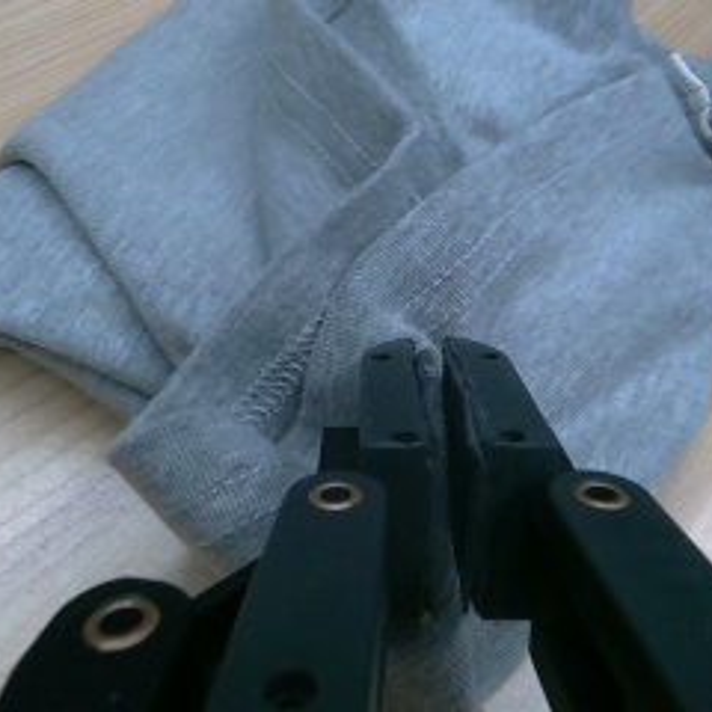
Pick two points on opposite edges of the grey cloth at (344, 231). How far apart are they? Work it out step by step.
Real size ~ 17.6 cm
Endpoints: (97, 69), (677, 450)
Apparent size = sqrt((677 - 97)**2 + (450 - 69)**2) = 694 px
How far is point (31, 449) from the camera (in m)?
0.136
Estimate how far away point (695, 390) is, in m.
0.141
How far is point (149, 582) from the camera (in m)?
0.061
